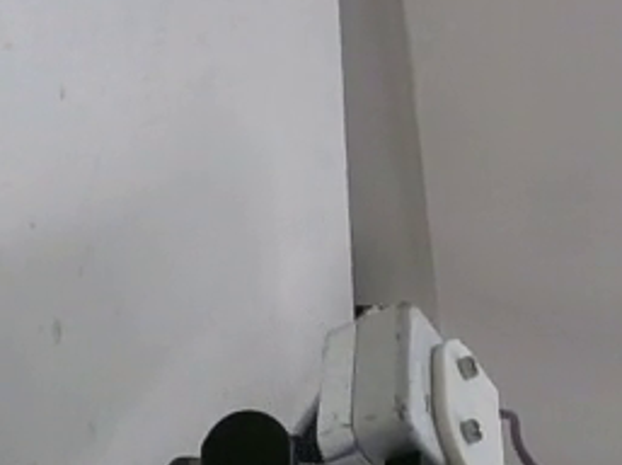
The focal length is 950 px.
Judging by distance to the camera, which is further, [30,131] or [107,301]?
[107,301]

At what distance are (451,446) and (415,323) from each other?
3.2 centimetres

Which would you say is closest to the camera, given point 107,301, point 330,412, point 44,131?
point 330,412

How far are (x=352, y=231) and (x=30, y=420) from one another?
0.59 m

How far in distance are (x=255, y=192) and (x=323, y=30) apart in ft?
0.65

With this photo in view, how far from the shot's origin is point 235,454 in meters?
0.11

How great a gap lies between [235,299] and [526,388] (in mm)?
486

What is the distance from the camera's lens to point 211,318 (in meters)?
0.48

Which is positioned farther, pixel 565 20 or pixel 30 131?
pixel 565 20

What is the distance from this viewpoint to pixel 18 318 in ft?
1.01

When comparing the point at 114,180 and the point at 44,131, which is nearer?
the point at 44,131

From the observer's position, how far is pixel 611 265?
2.873 feet

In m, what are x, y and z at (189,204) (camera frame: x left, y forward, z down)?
(0.058, 0.455, -0.012)

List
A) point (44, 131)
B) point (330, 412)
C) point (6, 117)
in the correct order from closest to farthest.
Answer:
1. point (330, 412)
2. point (6, 117)
3. point (44, 131)

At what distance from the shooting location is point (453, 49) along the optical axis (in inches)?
32.88

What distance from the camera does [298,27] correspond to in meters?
0.64

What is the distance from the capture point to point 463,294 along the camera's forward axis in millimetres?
894

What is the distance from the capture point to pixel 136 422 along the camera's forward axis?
392mm

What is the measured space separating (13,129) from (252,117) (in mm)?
246

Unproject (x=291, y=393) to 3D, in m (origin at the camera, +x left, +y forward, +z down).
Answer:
(0.013, 0.620, 0.107)

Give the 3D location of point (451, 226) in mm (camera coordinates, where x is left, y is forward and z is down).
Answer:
(-127, 875, -3)

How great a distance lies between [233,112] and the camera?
519 mm

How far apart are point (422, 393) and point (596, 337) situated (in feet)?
2.41
